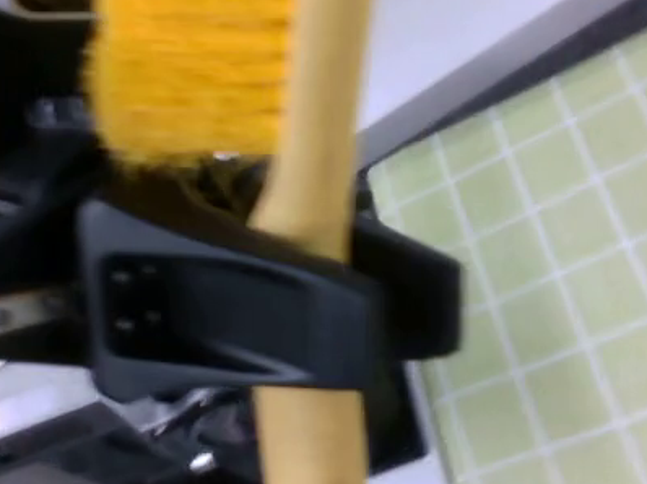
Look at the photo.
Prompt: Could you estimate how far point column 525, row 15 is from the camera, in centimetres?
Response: 56.2

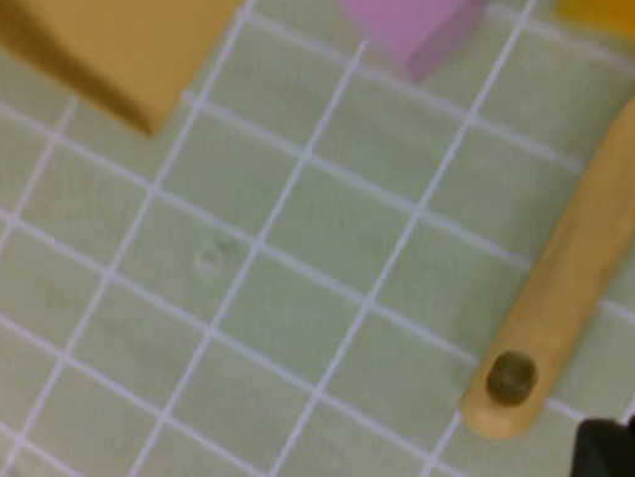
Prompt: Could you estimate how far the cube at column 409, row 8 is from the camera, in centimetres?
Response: 27.8

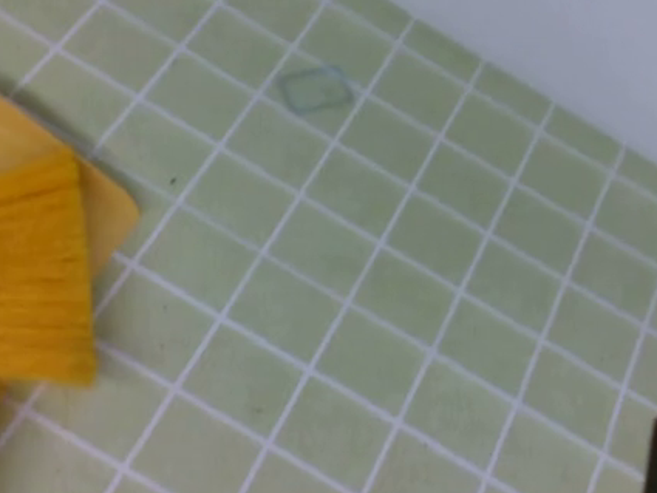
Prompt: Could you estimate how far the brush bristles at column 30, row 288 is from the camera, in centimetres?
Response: 42.9

